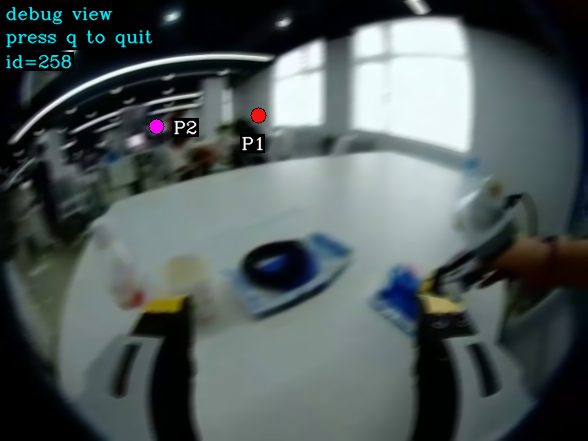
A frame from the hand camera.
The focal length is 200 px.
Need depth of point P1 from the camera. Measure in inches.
~176.7 inches.
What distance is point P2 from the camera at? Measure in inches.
~157.4 inches.
